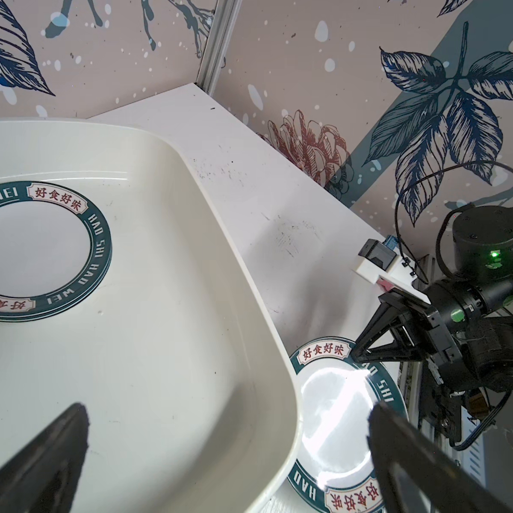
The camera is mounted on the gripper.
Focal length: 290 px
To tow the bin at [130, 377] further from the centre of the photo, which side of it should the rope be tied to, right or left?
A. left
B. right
A. left
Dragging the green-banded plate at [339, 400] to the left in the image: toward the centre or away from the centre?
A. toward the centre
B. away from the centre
A. toward the centre
